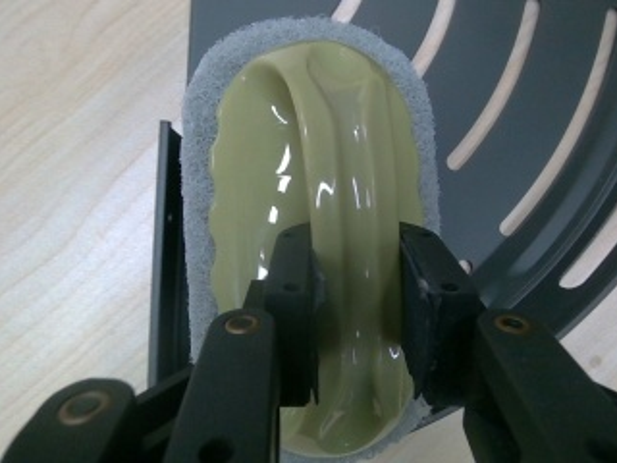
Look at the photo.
distance camera to the spot at pixel 357,118: 94 millimetres
the spot at pixel 128,18 depth value: 171 millimetres
closer one (the spot at pixel 585,159, the spot at pixel 170,415): The spot at pixel 170,415
depth reading for the spot at pixel 371,438: 97 millimetres
estimated depth of the spot at pixel 459,27: 187 millimetres
depth reading for the spot at pixel 241,139: 106 millimetres
